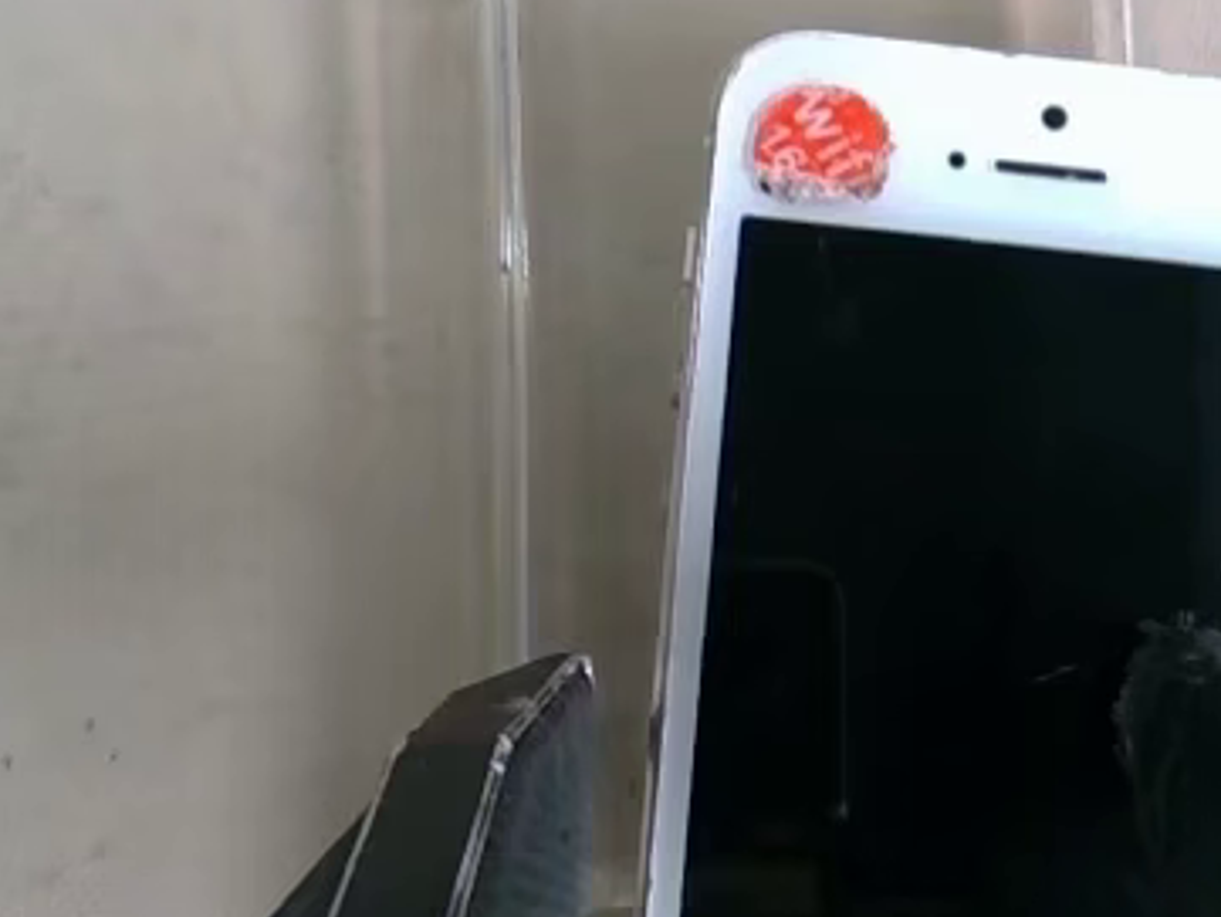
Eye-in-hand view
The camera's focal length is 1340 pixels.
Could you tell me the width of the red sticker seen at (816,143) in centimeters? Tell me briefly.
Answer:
Around 1.1 centimeters, I'd say.
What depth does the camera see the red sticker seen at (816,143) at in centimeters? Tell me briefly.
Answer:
I'd say 10.4 centimeters.
